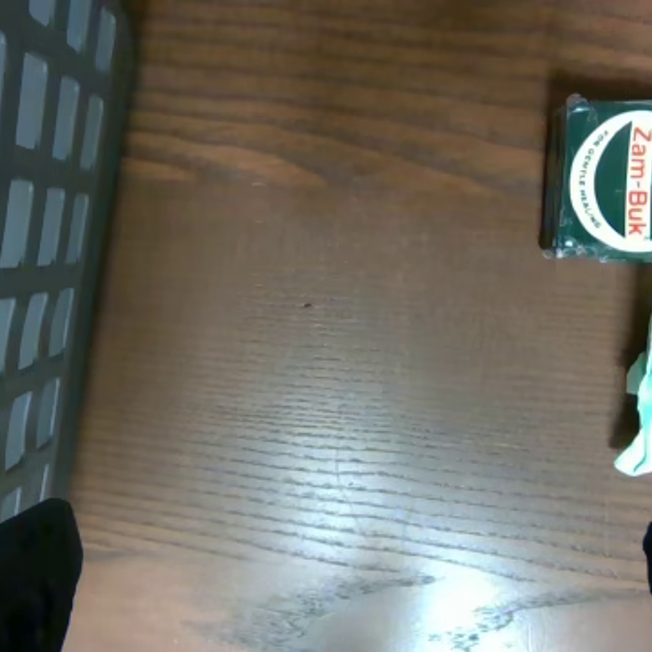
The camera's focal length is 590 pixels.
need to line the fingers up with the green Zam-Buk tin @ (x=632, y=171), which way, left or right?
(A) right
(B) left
A
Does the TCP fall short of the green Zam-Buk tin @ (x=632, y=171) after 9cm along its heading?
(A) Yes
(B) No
A
